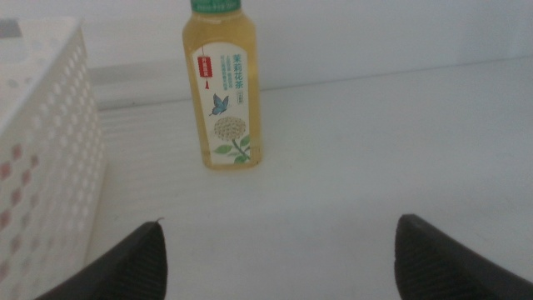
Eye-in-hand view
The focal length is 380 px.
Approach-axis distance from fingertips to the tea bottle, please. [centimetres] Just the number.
20.8
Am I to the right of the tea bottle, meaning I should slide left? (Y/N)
Y
